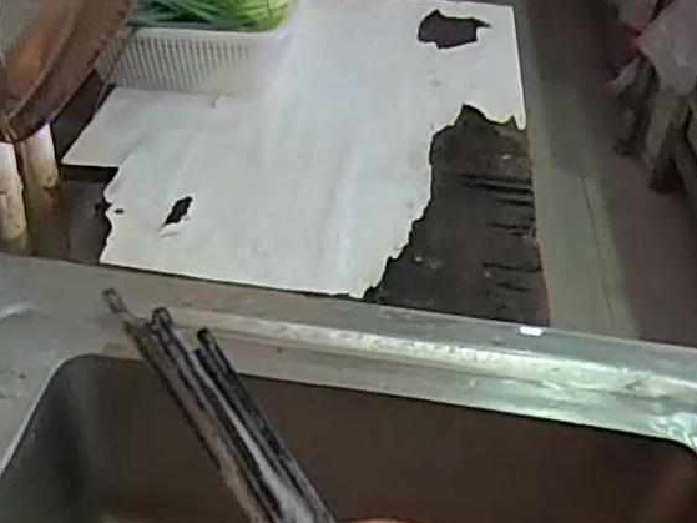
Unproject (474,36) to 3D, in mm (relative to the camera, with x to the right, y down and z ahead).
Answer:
(141, -251, 905)

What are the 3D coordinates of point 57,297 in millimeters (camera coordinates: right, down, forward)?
(-202, 25, 565)

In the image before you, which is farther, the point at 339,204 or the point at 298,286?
the point at 339,204

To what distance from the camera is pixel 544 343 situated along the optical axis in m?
0.550

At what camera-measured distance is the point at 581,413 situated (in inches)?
20.42

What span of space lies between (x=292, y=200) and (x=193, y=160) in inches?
3.93

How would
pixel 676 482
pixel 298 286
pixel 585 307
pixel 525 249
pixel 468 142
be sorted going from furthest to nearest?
1. pixel 585 307
2. pixel 468 142
3. pixel 525 249
4. pixel 298 286
5. pixel 676 482

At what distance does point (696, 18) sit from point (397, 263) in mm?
1350

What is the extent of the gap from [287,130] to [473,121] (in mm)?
178

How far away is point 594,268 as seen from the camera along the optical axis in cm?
191.6

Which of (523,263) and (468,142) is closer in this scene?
(523,263)

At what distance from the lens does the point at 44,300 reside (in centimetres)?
56.2

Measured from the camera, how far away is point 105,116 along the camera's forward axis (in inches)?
28.35

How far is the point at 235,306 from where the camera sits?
0.555m

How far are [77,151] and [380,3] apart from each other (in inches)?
17.24

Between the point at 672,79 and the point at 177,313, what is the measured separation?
1.488m

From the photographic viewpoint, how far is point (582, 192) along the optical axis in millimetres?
1970

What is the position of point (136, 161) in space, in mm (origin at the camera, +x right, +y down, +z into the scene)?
(-177, -83, 675)

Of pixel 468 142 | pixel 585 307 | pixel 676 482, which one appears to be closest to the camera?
pixel 676 482

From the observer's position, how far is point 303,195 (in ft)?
2.144

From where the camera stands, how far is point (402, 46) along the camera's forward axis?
2.843 ft

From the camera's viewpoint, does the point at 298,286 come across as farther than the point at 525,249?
No

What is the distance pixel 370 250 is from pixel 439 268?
0.052 meters
